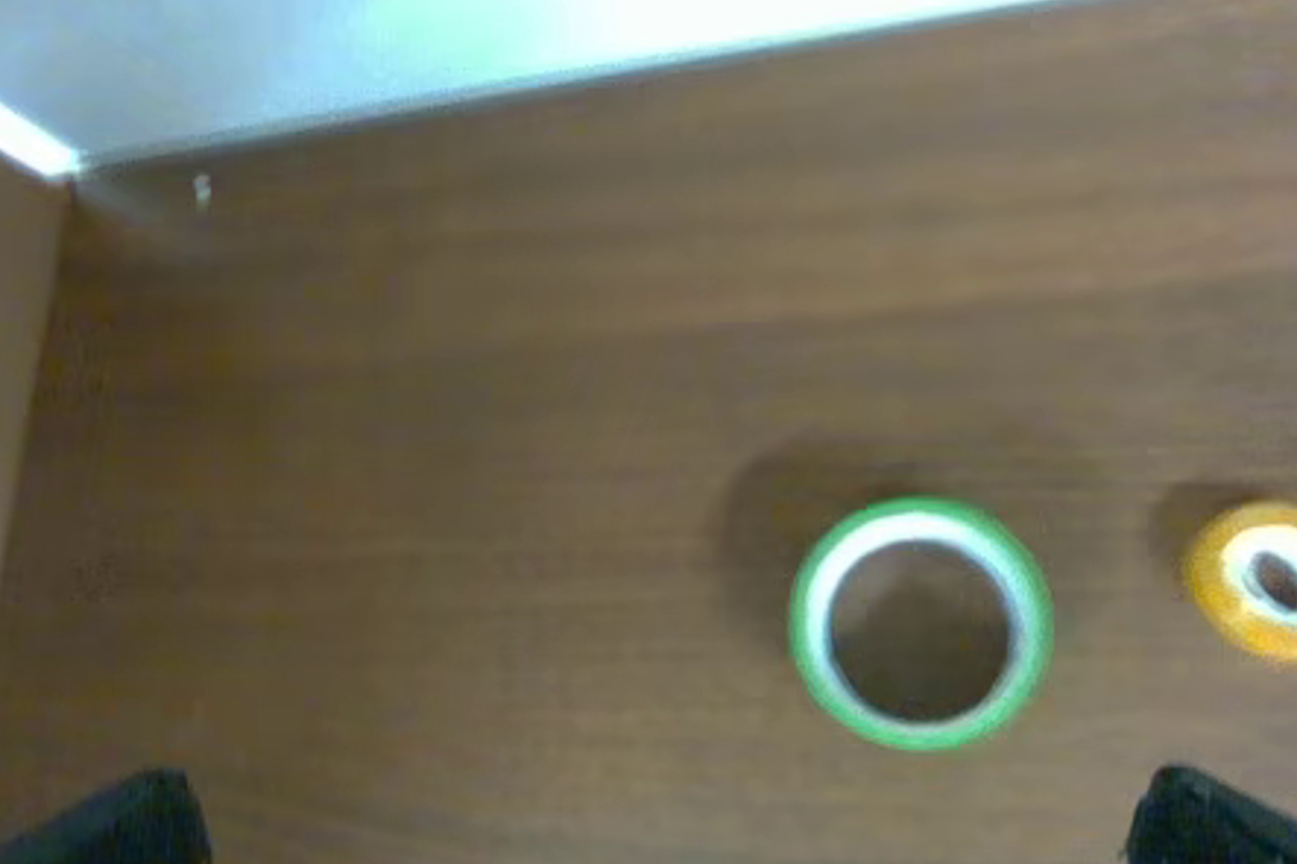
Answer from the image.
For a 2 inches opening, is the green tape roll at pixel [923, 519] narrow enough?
No
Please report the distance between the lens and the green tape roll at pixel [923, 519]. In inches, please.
14.0 inches
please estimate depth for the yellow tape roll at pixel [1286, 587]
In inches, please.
14.0 inches
